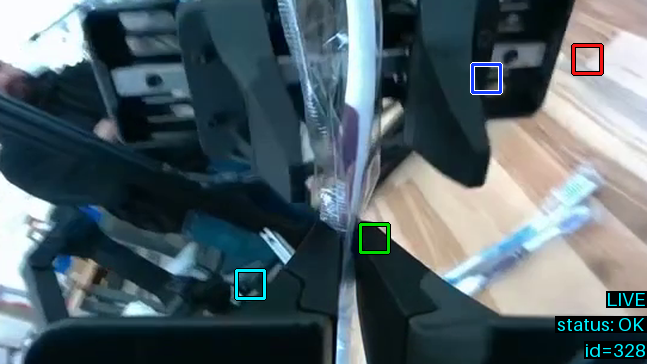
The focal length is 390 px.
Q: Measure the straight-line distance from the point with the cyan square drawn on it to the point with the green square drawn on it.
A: 30.0 inches
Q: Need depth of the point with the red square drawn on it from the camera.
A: 16.3 inches
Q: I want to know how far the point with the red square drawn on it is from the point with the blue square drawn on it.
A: 13.9 inches
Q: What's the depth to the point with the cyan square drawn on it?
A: 31.9 inches
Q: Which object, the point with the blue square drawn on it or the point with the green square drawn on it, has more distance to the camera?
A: The point with the blue square drawn on it
